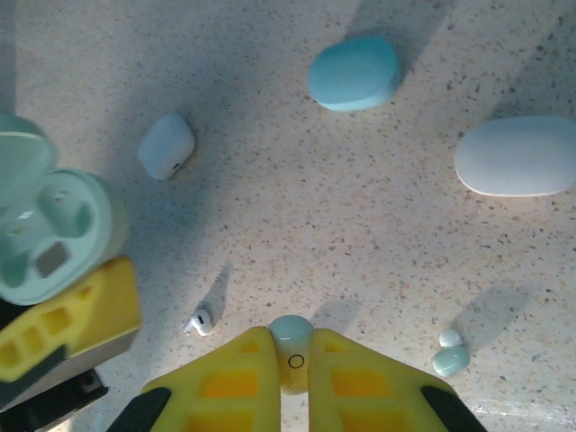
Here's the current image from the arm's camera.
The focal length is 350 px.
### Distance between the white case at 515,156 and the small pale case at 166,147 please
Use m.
approximately 0.260 metres

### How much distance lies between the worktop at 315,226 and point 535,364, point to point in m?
approximately 0.155 metres

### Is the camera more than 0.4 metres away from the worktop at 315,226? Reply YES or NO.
NO

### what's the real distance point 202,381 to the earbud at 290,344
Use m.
approximately 0.028 metres

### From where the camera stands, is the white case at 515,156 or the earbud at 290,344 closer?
the earbud

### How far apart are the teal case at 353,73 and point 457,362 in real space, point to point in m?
approximately 0.184 metres

